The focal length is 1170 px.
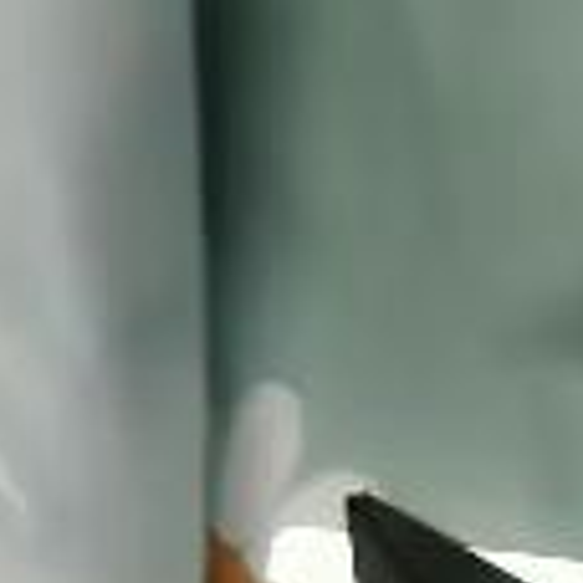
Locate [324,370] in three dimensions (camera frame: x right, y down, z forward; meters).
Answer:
(0.005, 0.013, 0.198)

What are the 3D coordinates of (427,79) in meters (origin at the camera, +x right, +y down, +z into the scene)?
(0.018, -0.029, 0.165)

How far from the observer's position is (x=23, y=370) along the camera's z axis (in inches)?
9.42

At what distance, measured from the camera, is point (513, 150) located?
0.161 meters

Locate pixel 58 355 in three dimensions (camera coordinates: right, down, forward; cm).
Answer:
(-4.6, 1.3, 22.8)

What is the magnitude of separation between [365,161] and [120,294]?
0.060 m

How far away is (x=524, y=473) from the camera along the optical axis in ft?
0.592

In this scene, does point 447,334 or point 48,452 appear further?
point 48,452

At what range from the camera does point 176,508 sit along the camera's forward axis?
0.237 meters

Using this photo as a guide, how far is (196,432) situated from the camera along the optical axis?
23.0 centimetres

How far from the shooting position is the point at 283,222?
19.1 cm

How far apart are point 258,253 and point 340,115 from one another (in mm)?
31

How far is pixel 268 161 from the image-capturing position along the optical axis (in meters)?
0.188

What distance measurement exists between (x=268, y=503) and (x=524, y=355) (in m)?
0.067

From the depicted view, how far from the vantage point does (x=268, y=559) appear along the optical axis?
226 millimetres

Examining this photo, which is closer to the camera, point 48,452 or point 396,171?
point 396,171

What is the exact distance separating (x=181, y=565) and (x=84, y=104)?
10.0 cm

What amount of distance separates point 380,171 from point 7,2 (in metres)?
0.077

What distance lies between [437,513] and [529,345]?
3.8 centimetres

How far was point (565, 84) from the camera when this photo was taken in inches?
6.05
